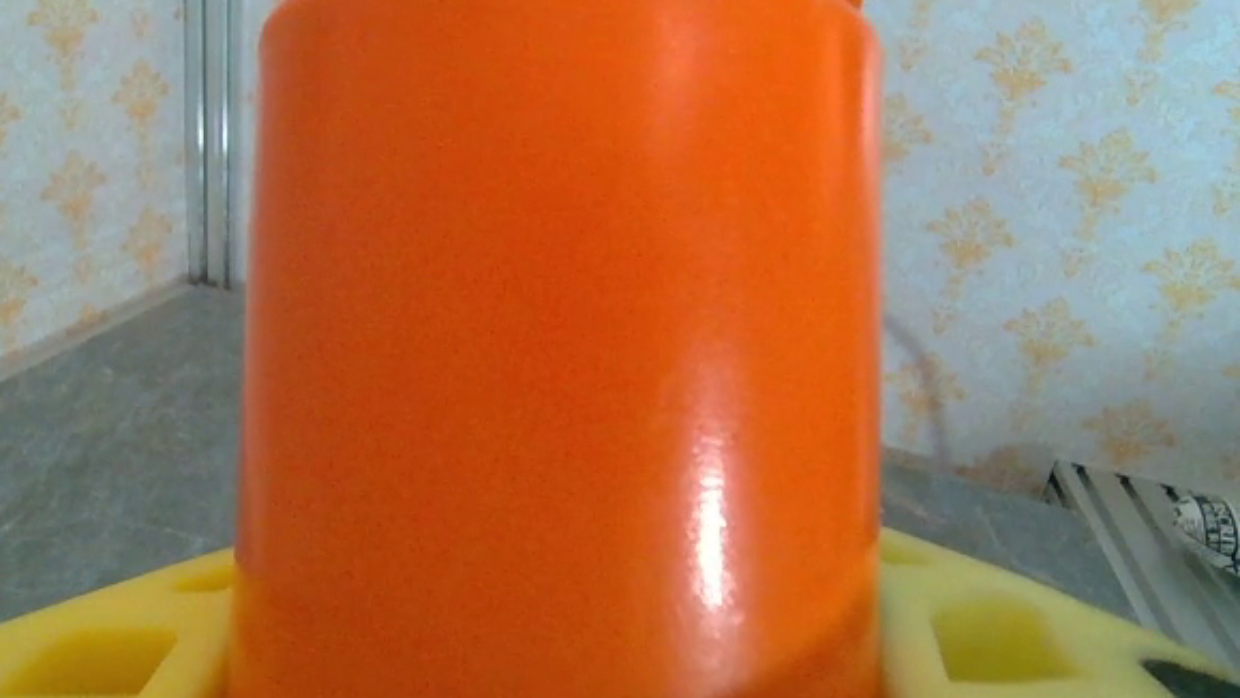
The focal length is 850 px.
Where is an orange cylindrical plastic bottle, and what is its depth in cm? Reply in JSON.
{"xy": [562, 454], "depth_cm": 5.2}
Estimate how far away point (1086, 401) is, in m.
0.61
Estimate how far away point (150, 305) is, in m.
0.70
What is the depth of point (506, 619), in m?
0.05
